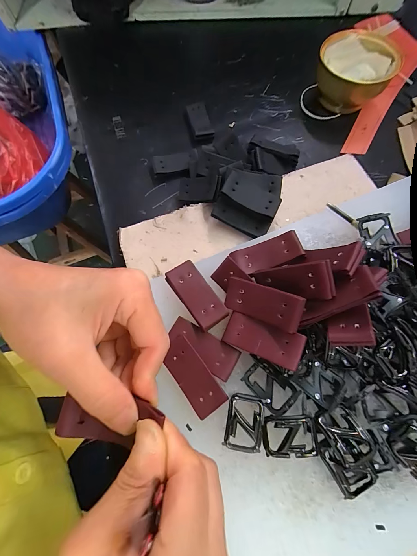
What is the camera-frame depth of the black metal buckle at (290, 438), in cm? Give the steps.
Edge pixels: (262, 437), (317, 437)
True span across the line of sight ≈ 4.1 cm
Span in pixels = 317 − 262 = 55 px
Focal length ≈ 250 px
Depth = focal length × true span / span in pixels = 250 × 4.1 / 55 = 18.6 cm
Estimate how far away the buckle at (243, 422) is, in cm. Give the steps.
Edge pixels: (249, 394), (240, 452)
True span across the line of sight ≈ 4.4 cm
Span in pixels = √((249 − 240)² + (452 − 394)²) = 59 px
Depth = focal length × true span / span in pixels = 250 × 4.4 / 59 = 18.6 cm
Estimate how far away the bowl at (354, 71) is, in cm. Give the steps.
Edge pixels: (354, 28), (354, 112)
True span across the line of sight ≈ 11.3 cm
Span in pixels = 112 − 28 = 84 px
Depth = focal length × true span / span in pixels = 250 × 11.3 / 84 = 33.6 cm
